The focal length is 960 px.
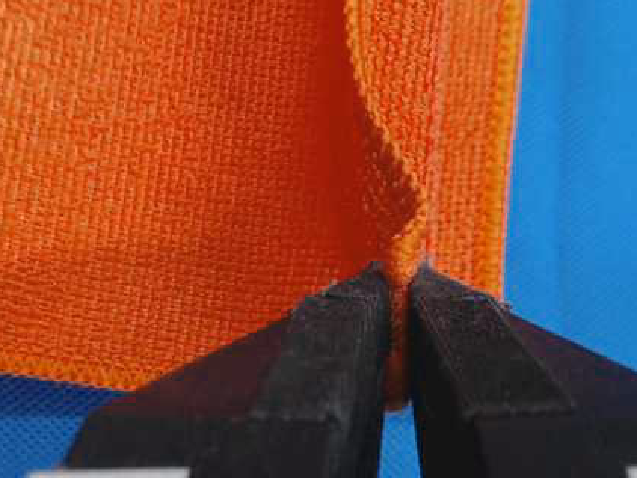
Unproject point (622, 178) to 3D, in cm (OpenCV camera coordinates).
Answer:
(7.0, -1.4, 21.9)

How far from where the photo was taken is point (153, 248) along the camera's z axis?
0.191 m

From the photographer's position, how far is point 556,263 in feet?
0.699

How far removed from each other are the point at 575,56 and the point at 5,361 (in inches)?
5.54

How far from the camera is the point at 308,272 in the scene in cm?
18.9

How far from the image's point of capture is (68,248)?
0.623 ft

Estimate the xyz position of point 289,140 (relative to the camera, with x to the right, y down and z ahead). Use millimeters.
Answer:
(-6, -20, 194)

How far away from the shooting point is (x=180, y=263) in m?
0.191

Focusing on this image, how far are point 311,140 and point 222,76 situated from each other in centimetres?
2.3

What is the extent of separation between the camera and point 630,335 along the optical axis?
0.702 feet

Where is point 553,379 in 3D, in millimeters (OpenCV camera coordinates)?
(22, 13, 88)

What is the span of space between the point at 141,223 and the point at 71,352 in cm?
2.8

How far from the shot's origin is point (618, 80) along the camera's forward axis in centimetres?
22.3

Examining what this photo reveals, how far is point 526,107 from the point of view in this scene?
21.6cm

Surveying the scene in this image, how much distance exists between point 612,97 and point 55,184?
0.126 m

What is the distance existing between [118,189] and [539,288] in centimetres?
9.3

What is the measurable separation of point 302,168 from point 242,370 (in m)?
0.104

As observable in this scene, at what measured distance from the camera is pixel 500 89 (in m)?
0.198
